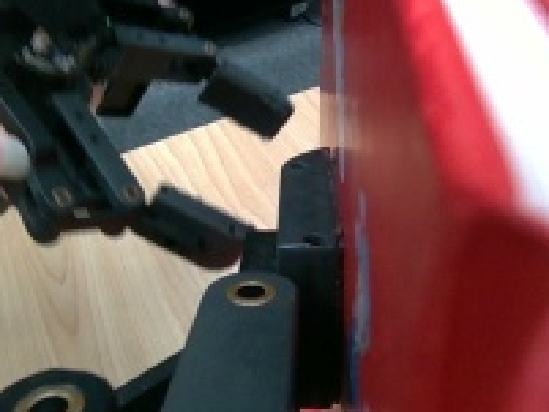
How far is the point at (x=217, y=145) beyond the point at (x=195, y=230) as seen from the camera?
A) 0.25 m
B) 0.50 m
A) 0.25 m
What's the depth of the point at (x=17, y=328) in this frame?
A) 0.19 m
B) 0.35 m
C) 0.65 m
D) 1.19 m
B) 0.35 m
the point at (x=15, y=252) further from lens than the point at (x=4, y=50)
A) Yes
B) No
A) Yes
Check if the point at (x=315, y=334) is closer to camera than the point at (x=107, y=296).
A) Yes
B) No
A) Yes
How far does the point at (x=195, y=230) sit from the point at (x=217, y=145)?
A) 0.09 m
B) 0.15 m
C) 0.25 m
C) 0.25 m
